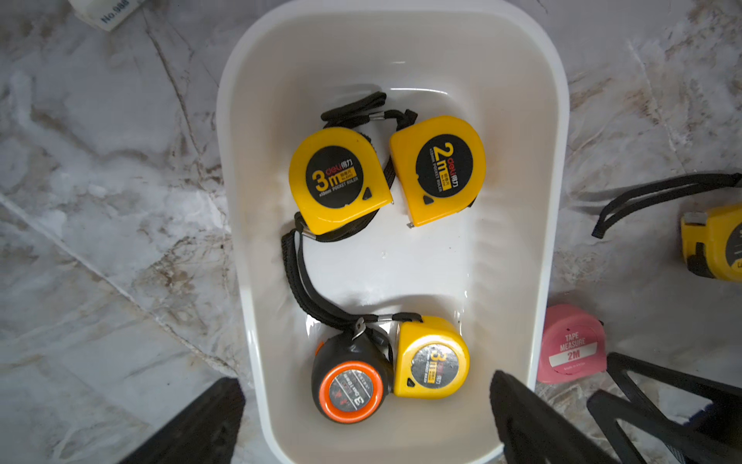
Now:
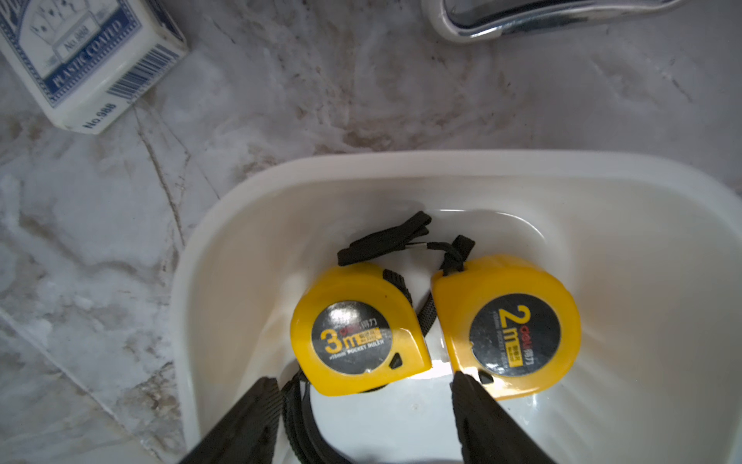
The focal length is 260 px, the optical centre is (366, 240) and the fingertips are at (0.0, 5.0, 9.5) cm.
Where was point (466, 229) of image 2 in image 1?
[411, 106]
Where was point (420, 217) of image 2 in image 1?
[378, 93]
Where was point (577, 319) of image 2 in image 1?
[483, 151]
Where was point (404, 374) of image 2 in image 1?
[373, 204]
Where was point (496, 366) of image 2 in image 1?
[434, 191]
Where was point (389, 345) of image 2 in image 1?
[362, 181]
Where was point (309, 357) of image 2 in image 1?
[304, 195]
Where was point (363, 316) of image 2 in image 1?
[342, 158]
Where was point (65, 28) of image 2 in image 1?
out of view
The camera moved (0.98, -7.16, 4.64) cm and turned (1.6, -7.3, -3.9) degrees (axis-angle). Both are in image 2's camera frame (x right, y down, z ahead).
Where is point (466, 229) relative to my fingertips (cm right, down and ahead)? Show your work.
In image 1: (411, 106)
Lens distortion: small, but non-square pixels can throw off triangulation
Depth by eye ≈ 12.7 cm
Right of the camera = (x - centre x) × depth / focal length = (466 - 366) × 12.7 / 260 = 4.9 cm
Down from the camera = (y - centre y) × depth / focal length = (229 - 240) × 12.7 / 260 = -0.5 cm
Offset = (right, down, depth) - fingertips = (4.9, -0.5, 12.7) - (0.0, 5.0, 9.5) = (4.9, -5.5, 3.2) cm
Would the fingertips close on that exact spot? no
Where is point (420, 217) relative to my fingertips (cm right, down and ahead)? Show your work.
In image 1: (378, 93)
Lens distortion: small, but non-square pixels can throw off triangulation
Depth by eye ≈ 12.0 cm
Right of the camera = (x - centre x) × depth / focal length = (420 - 366) × 12.0 / 260 = 2.5 cm
Down from the camera = (y - centre y) × depth / focal length = (217 - 240) × 12.0 / 260 = -1.1 cm
Offset = (right, down, depth) - fingertips = (2.5, -1.1, 12.0) - (0.0, 5.0, 9.5) = (2.5, -6.1, 2.5) cm
Would the fingertips close on that exact spot? no
